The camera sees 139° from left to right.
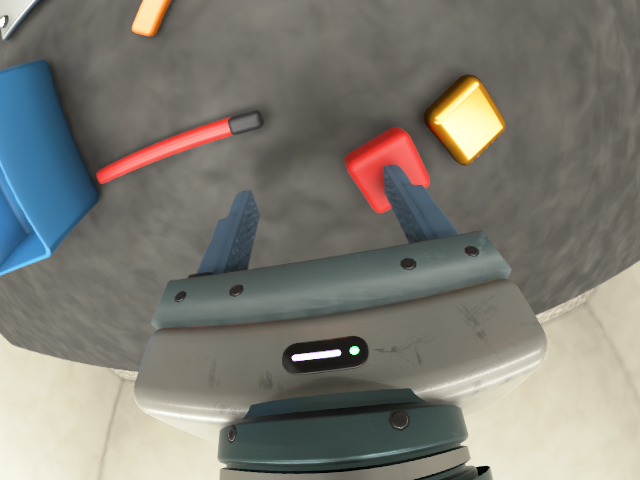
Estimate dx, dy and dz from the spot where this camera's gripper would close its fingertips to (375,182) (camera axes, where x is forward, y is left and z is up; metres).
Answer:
(-0.002, -0.035, 0.005)

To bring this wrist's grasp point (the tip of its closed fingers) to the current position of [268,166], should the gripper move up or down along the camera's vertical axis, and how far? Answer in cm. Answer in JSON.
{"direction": "up", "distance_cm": 1.9}

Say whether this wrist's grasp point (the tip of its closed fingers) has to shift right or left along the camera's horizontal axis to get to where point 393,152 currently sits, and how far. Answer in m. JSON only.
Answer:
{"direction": "right", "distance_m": 0.044}

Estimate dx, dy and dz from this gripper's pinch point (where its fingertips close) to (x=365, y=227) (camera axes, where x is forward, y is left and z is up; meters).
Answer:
(0.046, -0.037, -0.021)

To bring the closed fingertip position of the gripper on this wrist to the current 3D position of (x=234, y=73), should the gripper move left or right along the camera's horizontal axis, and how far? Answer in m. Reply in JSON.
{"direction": "left", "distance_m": 0.050}

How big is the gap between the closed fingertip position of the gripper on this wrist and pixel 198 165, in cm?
8.7

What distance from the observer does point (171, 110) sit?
5.48 inches

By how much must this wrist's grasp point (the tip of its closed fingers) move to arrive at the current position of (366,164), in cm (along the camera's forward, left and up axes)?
(-1.0, -2.8, 1.4)

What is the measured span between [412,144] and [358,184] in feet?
0.139

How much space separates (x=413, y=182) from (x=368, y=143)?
38 millimetres

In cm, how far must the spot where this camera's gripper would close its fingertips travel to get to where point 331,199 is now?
3.0

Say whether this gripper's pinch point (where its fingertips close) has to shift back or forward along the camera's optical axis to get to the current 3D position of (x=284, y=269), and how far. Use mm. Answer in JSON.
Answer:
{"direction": "back", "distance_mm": 83}

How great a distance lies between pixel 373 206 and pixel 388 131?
0.050m

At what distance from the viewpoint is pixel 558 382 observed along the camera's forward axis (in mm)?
1564

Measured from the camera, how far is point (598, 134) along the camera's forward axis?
5.79 inches

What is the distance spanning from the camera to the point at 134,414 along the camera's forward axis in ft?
6.733

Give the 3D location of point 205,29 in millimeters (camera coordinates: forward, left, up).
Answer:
(110, 67, 124)

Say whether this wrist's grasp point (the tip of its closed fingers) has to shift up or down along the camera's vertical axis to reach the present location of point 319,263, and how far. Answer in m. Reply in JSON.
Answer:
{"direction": "down", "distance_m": 0.038}

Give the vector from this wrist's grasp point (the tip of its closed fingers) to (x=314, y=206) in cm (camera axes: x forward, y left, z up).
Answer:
(3.2, 0.3, -0.6)

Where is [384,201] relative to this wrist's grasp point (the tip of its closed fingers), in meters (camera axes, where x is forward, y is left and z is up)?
(0.007, -0.043, -0.005)
